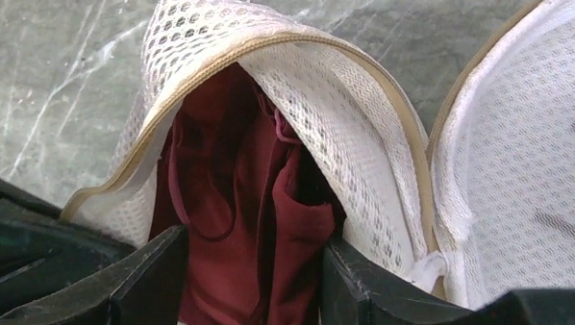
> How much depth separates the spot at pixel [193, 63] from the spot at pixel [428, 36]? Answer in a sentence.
The gap is 10.3 cm.
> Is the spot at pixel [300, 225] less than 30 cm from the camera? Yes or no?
yes
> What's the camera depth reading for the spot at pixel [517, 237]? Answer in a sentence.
That's 19.5 cm.
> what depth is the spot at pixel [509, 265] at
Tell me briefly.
Around 19.5 cm.
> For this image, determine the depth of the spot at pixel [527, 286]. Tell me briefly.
Close to 19.1 cm.
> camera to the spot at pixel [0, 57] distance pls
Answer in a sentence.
It's 37.4 cm away.
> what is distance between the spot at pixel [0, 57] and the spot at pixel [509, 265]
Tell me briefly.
Roughly 43.4 cm.
